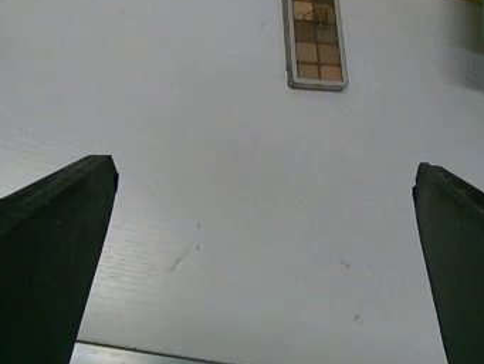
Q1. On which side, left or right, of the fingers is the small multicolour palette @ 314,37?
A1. right

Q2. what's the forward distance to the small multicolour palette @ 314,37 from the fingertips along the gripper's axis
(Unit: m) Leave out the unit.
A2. 0.283

